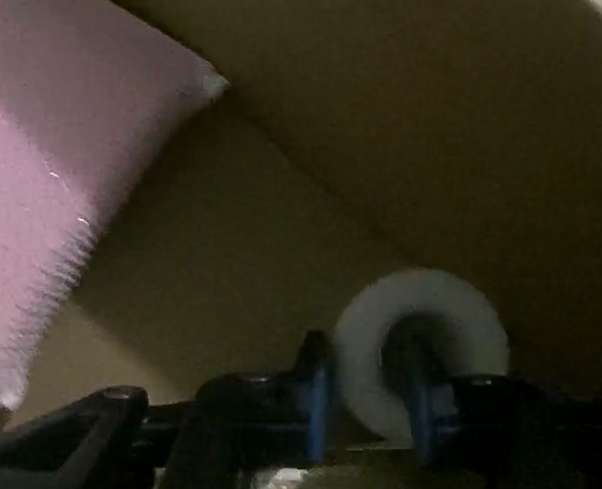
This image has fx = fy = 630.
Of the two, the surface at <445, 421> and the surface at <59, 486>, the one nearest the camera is the surface at <59, 486>.
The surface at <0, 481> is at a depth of 69 millimetres.
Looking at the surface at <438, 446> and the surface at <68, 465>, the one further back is the surface at <438, 446>.
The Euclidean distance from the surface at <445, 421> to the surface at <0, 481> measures 69 millimetres.
